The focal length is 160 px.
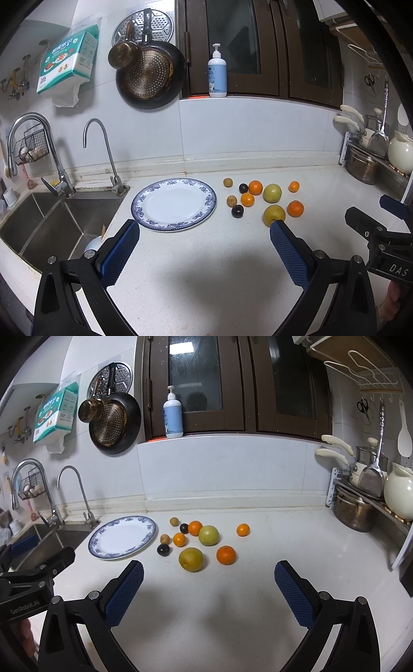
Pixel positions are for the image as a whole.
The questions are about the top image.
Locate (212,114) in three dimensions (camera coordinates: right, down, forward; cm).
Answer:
(2.5, -19.1, 47.3)

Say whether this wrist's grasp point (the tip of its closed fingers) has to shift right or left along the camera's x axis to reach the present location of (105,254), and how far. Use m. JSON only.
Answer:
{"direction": "left", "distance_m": 0.052}

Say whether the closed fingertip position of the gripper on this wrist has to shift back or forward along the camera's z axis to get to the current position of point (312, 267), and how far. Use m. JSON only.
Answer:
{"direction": "back", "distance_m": 0.075}

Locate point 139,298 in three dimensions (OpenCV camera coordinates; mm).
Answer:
(-104, 193, 179)

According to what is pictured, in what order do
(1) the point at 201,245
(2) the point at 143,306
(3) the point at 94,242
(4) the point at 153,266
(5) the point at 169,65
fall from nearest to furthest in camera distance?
1. (2) the point at 143,306
2. (4) the point at 153,266
3. (1) the point at 201,245
4. (5) the point at 169,65
5. (3) the point at 94,242

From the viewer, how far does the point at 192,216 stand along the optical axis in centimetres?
34.9

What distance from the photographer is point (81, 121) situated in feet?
1.441

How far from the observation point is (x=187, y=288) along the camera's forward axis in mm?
203

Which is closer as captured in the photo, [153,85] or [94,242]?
[153,85]

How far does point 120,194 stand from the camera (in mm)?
472

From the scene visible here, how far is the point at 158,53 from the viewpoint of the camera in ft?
1.088

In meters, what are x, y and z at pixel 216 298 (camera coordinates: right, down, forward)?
(0.017, 0.184, 0.185)

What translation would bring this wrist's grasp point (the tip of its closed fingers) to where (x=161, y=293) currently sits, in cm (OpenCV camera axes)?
(-6.8, 15.0, 6.1)

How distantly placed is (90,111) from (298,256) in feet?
2.115

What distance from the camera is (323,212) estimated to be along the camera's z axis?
321mm

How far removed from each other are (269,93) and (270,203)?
1.327ft

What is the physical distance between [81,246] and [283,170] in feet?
2.840

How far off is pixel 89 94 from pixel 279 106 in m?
0.671

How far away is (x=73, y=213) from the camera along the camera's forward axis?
47.9 cm

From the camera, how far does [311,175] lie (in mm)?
494

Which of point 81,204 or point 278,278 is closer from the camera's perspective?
point 278,278

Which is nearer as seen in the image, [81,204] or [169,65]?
[169,65]

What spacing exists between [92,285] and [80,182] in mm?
692

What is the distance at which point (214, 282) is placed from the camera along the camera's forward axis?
21.1cm

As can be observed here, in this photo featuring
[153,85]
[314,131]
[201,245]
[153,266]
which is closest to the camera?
[153,266]

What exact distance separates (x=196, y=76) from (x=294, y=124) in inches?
15.29

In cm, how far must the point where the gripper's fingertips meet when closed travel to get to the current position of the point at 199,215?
22.0
